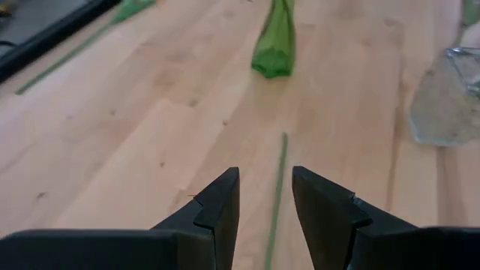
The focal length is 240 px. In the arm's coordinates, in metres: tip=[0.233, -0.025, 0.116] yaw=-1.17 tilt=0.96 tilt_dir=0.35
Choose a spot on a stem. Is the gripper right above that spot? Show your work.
Stem: at (277, 188)
Where the gripper would land: (243, 243)
Offset right in the image ≈ 0.036 m
Offset up in the image ≈ 0.053 m
Image right, in the arm's axes = (cos(yaw), sin(yaw)) = (cos(-1.17), sin(-1.17)) = (0.390, -0.921)
Image up, in the arm's axes = (-sin(yaw), cos(yaw)) = (0.921, 0.390)
Move = offset right · image right + offset up · image up = 0.036 · (0.390, -0.921) + 0.053 · (0.921, 0.390) = (0.063, -0.012) m
Target = tip + move = (0.233, -0.025) + (0.063, -0.012) = (0.296, -0.037) m
Distance to move = √(0.063² + (-0.012)²) = 0.064 m
Lined up (within 0.02 m)? 0.064 ≥ 0.02, so no
